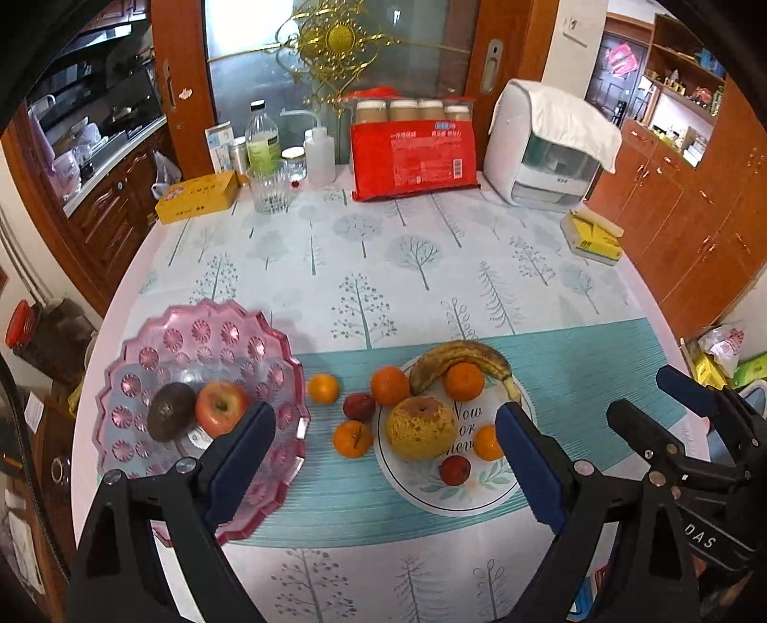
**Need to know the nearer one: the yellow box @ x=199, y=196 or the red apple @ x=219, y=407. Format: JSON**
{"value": "red apple"}

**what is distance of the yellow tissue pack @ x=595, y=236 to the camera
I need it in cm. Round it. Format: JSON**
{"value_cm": 49}

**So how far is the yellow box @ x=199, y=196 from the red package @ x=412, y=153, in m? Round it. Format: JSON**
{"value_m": 0.44}

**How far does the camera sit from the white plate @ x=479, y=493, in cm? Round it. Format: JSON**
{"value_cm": 27}

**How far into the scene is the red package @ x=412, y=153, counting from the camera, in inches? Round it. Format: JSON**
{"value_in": 20}

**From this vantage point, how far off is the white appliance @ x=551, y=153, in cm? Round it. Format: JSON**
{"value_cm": 47}

